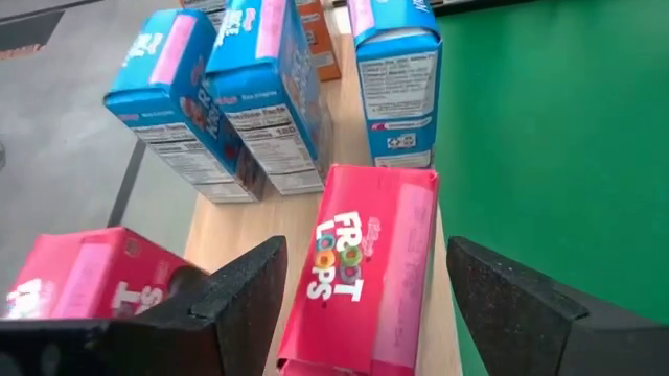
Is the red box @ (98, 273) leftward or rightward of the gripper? Should be left.
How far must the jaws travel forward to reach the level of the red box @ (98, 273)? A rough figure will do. Looks like 1cm.
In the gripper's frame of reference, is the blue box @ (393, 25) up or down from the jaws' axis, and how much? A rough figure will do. You'd move 7cm up.
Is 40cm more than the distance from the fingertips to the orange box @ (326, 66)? yes
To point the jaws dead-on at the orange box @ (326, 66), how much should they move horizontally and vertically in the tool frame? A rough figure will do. Shift 2cm left and 6cm up.
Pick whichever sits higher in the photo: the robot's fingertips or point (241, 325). In the photo, the robot's fingertips appear higher than point (241, 325).
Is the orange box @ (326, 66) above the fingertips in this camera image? Yes.
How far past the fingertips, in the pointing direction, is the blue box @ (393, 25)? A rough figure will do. About 7cm along the axis.
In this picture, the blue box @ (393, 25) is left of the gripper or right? That's right.
